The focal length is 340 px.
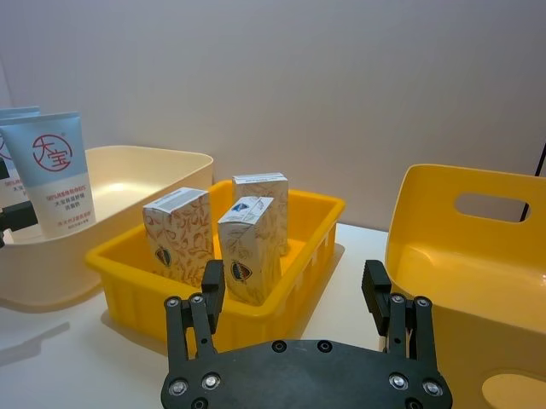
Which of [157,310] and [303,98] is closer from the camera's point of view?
[157,310]

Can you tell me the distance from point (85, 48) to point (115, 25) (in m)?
0.090

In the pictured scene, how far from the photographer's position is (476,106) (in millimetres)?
406

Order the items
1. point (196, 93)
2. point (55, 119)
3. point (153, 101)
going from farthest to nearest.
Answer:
1. point (153, 101)
2. point (196, 93)
3. point (55, 119)

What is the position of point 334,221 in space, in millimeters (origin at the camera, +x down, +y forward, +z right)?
(20, 372, 67)

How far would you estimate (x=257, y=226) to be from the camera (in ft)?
0.928

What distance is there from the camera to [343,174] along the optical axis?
50.4cm

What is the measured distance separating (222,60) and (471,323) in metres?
0.481

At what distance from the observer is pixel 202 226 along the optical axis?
1.139 feet

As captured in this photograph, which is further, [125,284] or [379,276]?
[125,284]

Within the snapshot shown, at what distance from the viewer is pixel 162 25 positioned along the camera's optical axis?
53.0cm

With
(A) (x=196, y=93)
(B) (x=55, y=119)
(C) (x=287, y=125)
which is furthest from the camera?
(A) (x=196, y=93)

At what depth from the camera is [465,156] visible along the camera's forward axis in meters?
0.431

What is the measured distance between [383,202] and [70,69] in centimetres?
63.2

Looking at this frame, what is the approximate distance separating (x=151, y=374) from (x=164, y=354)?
0.020m

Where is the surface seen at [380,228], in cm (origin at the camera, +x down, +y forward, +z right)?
(3.7, 50.8, 16.1)

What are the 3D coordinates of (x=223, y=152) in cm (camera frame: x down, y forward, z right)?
(-8.8, 57.3, -8.6)

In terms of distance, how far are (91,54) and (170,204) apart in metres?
0.466

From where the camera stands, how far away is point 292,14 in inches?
17.63

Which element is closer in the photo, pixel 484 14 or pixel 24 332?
pixel 24 332

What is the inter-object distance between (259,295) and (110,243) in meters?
0.147

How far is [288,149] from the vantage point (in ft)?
1.717

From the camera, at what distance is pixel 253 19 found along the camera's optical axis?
1.543ft
